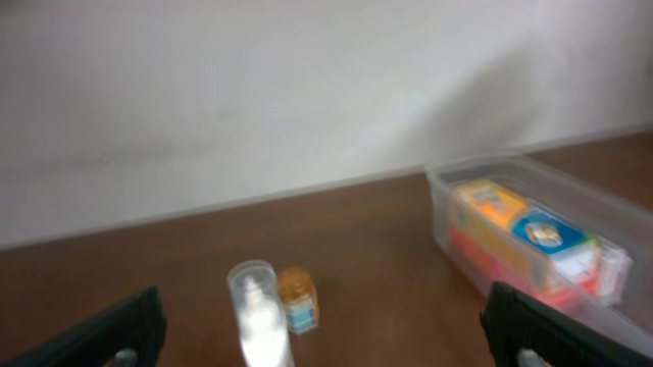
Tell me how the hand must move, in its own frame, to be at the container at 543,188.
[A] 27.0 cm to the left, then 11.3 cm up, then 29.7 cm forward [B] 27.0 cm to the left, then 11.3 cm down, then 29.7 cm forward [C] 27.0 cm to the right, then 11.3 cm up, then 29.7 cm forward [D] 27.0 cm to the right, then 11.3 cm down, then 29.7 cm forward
[D]
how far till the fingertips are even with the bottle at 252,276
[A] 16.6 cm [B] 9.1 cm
[B]
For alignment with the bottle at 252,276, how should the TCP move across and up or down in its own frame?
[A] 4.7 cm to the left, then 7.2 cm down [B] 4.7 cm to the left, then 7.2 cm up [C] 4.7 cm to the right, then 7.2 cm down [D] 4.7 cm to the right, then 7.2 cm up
[A]
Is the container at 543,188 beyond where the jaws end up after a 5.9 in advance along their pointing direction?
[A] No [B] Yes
[B]
